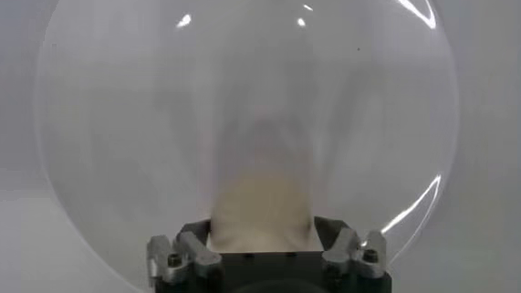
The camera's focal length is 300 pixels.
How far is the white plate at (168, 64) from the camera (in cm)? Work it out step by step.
Actual span ≈ 33.5 cm
Opposite edges: (39, 138), (455, 138)
Span in the image = 455 − 39 = 416 px
Distance from the camera = focal length × actual span / span in the image = 300 × 33.5 / 416 = 24.2 cm
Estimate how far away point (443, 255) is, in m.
0.263
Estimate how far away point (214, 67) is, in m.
0.243
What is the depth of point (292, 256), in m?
0.164
